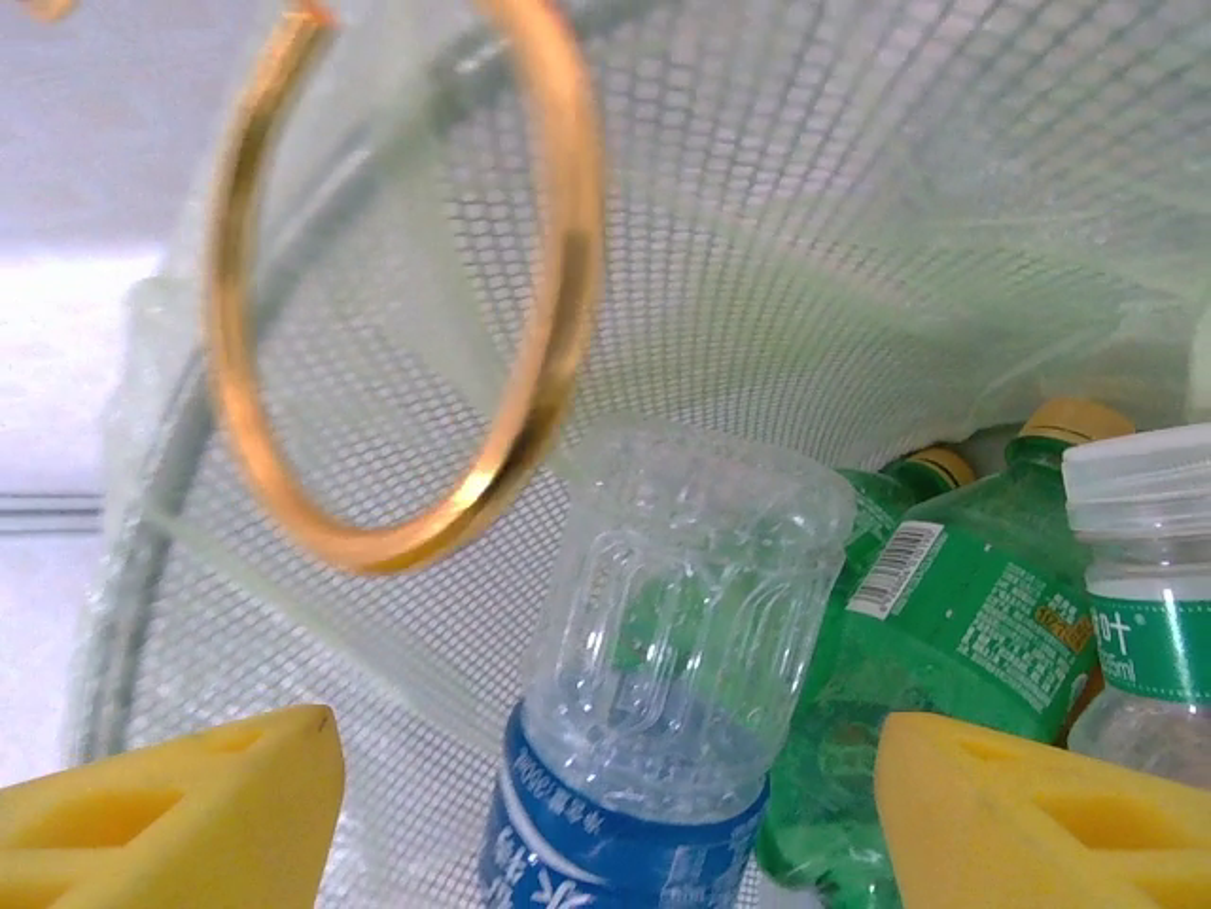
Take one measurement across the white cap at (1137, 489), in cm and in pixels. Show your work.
Actual size ~ 1.8 cm
Opposite edges: (1137, 436), (1137, 536)
Size in pixels = 536 - 436 = 100 px
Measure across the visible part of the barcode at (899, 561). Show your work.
Actual size ~ 3.0 cm
Opposite edges: (865, 614), (924, 524)
Size in pixels = sqrt((924 - 865)**2 + (614 - 524)**2) = 108 px
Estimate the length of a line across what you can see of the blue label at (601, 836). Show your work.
Actual size ~ 5.5 cm
Opposite edges: (493, 804), (741, 879)
Size in pixels = sqrt((741 - 493)**2 + (879 - 804)**2) = 259 px
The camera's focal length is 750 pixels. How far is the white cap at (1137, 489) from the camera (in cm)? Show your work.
Distance from the camera = focal length * actual size / size in pixels = 750 * 1.8 / 100 = 13.5 cm
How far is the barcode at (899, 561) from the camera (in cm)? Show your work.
Distance from the camera = focal length * actual size / size in pixels = 750 * 3.0 / 108 = 20.8 cm
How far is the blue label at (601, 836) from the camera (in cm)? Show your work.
Distance from the camera = focal length * actual size / size in pixels = 750 * 5.5 / 259 = 15.9 cm
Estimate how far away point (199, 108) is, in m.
0.32
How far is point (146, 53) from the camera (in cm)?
28.5
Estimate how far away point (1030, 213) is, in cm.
9.6
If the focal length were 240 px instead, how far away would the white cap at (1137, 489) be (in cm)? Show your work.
Distance from the camera = focal length * actual size / size in pixels = 240 * 1.8 / 100 = 4.3 cm
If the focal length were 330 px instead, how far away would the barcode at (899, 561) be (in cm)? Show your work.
Distance from the camera = focal length * actual size / size in pixels = 330 * 3.0 / 108 = 9.2 cm
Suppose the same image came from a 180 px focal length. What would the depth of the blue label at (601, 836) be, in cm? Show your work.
Distance from the camera = focal length * actual size / size in pixels = 180 * 5.5 / 259 = 3.8 cm
